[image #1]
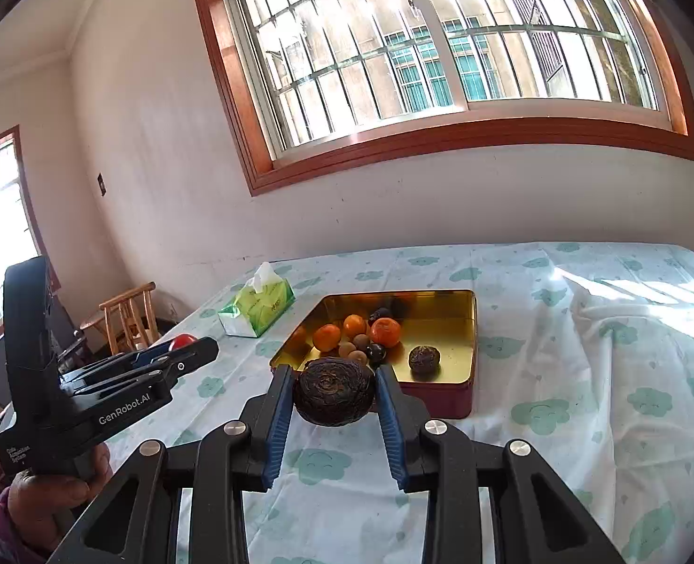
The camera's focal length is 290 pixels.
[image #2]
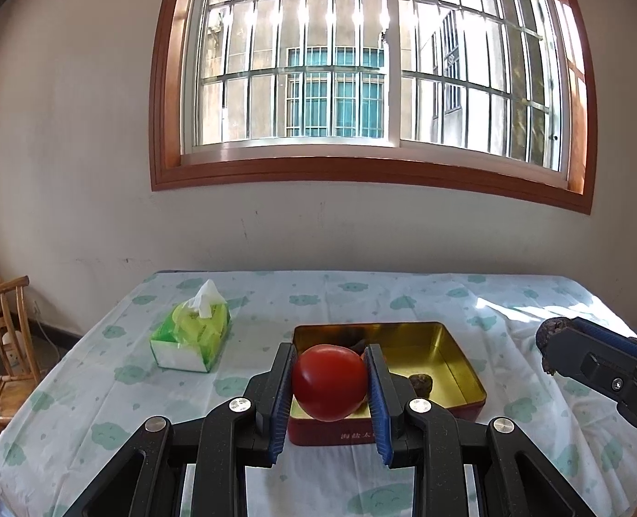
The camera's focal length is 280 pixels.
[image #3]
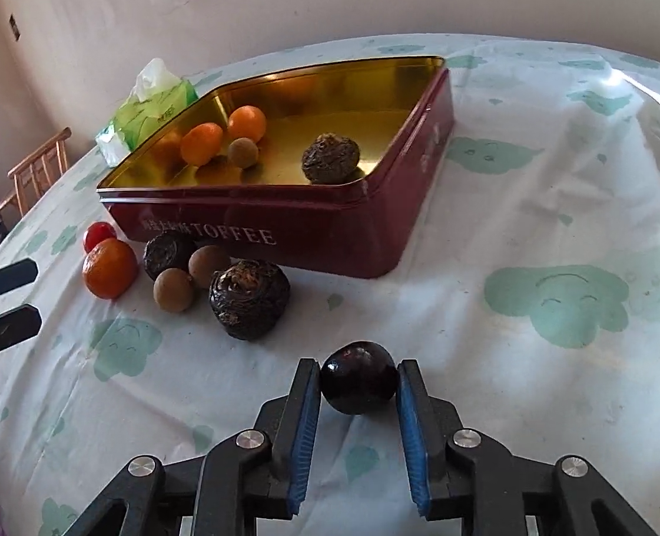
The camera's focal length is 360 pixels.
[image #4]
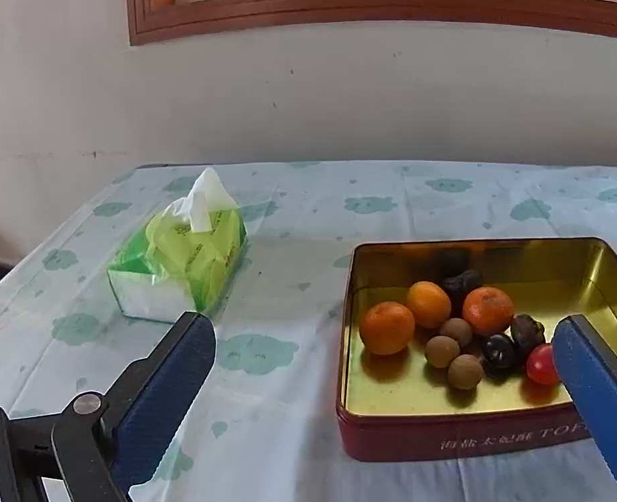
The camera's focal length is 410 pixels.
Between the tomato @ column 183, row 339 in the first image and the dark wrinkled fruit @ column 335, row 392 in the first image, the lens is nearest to the dark wrinkled fruit.
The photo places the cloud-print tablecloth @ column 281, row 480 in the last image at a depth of 22.7 cm.
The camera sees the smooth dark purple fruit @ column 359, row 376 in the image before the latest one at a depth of 11.0 cm.
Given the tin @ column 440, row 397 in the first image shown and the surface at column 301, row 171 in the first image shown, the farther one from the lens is the surface at column 301, row 171 in the first image shown.
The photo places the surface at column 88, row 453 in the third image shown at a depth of 14.0 cm.
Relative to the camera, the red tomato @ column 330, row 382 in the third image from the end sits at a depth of 9.5 cm.
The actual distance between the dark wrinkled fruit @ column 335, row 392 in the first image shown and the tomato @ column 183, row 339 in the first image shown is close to 14.8 cm.
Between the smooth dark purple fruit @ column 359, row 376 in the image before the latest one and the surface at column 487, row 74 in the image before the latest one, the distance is 33.8 cm.
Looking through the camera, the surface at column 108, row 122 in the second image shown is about 73.2 cm away.
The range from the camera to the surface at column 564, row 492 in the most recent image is 18.1 cm.
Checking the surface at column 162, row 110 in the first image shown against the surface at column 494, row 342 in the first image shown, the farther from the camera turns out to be the surface at column 162, row 110 in the first image shown.
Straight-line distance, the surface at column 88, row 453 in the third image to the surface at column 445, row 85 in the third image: 30.8 cm.
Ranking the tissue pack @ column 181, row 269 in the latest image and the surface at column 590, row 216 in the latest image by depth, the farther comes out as the surface at column 590, row 216 in the latest image.
